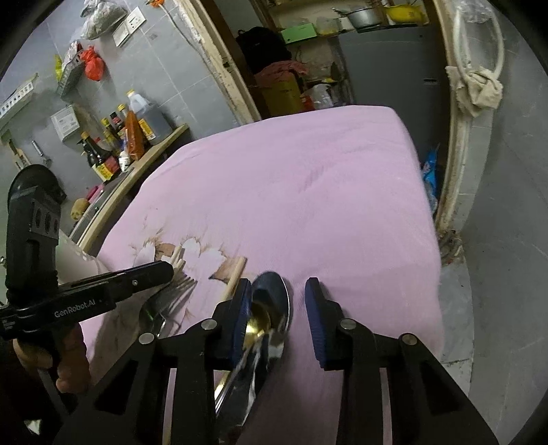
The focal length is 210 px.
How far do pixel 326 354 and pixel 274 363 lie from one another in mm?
49

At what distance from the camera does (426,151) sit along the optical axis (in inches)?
33.20

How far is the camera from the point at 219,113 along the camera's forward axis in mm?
611

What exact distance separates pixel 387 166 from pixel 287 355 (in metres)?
0.168

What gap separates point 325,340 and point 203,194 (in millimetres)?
212

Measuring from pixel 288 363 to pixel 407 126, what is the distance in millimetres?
1094

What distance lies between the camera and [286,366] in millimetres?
98

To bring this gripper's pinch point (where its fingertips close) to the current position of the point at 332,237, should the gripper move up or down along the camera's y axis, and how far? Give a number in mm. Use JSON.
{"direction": "up", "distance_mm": 32}

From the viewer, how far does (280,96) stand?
124.1cm

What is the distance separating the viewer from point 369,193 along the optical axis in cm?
15.2

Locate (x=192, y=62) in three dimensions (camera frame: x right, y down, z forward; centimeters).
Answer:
(-25.8, -52.6, 46.0)

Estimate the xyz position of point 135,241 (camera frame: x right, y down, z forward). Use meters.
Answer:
(-0.192, 0.014, 0.241)

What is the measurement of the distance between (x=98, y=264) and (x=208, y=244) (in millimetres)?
209

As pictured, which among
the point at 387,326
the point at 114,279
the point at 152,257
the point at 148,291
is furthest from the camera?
the point at 152,257

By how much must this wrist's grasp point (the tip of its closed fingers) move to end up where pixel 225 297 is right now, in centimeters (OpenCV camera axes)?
(-3.6, 1.0, 1.1)

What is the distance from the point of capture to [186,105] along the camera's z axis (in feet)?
1.951

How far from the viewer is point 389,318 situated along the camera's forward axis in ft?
0.307

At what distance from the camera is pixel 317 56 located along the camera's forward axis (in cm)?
124.7

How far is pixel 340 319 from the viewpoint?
0.268ft

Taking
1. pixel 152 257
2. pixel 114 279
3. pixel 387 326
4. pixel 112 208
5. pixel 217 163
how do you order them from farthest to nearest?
pixel 112 208
pixel 217 163
pixel 152 257
pixel 114 279
pixel 387 326

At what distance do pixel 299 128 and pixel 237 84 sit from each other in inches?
17.72

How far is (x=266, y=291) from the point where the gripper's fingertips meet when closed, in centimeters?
0.8

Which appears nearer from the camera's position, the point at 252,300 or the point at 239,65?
the point at 252,300

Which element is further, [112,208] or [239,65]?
[239,65]

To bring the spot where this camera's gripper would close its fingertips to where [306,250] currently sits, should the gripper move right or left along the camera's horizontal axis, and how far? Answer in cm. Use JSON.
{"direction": "right", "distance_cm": 2.0}

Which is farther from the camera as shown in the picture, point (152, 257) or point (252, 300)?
point (152, 257)

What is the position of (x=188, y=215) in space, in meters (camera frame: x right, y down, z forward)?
(-0.097, -0.018, 0.221)
